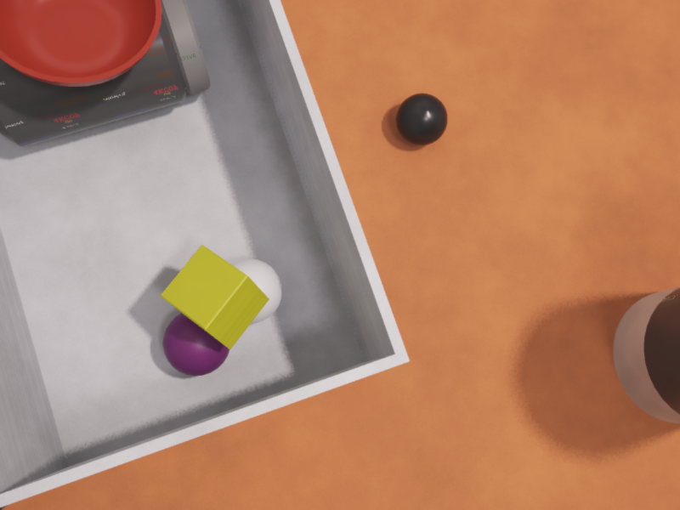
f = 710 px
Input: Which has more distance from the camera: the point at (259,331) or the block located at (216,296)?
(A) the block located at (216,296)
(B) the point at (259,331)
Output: B
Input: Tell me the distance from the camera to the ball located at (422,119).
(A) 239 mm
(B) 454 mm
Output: B
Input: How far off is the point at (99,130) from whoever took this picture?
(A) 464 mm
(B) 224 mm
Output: A
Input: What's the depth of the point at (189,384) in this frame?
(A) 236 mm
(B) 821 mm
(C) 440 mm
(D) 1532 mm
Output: C
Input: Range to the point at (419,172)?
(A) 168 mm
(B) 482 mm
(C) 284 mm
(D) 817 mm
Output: B
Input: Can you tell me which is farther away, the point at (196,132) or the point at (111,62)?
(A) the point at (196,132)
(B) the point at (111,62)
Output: A
